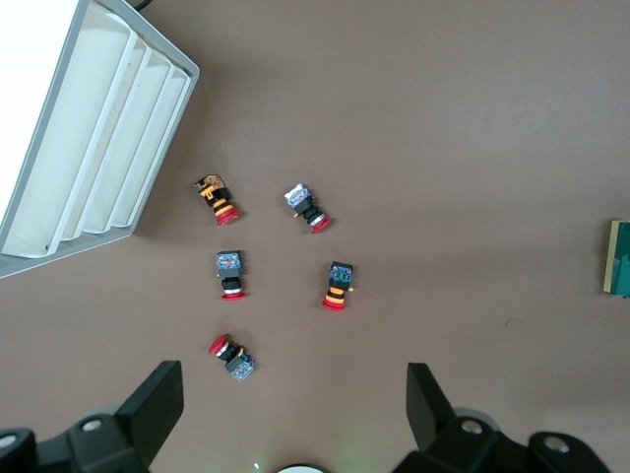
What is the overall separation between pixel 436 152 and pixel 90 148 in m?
0.477

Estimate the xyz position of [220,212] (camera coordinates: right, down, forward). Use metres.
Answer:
(-0.151, -0.044, 0.588)

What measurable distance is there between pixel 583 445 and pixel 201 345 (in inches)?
24.94

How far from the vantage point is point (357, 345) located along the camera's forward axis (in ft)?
2.162

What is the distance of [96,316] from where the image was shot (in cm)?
64.5

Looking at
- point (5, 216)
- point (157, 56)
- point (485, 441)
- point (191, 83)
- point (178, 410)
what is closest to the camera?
point (485, 441)

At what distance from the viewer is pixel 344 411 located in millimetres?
681

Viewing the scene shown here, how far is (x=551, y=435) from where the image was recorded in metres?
0.100

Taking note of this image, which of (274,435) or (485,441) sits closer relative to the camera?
(485,441)

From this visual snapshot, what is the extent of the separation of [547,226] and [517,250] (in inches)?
2.48

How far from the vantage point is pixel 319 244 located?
2.056 feet

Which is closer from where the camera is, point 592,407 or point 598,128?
point 598,128

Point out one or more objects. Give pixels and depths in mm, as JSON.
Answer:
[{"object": "white slotted rack", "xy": [94, 138], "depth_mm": 408}]

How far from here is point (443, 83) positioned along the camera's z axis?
1.917ft

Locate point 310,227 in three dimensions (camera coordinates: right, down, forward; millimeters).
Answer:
(-12, -22, 621)

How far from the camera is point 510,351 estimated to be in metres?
0.664

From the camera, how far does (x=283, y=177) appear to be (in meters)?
0.607

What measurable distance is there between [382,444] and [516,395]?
25.7 centimetres
